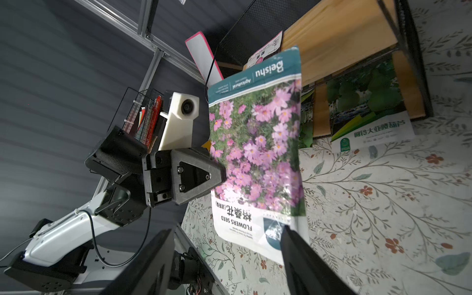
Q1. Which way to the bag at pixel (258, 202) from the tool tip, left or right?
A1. right

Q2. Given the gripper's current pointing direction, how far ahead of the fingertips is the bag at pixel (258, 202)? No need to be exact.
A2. 54 mm

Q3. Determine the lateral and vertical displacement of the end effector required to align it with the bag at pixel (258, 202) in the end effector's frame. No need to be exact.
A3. 27 mm to the right, 26 mm down

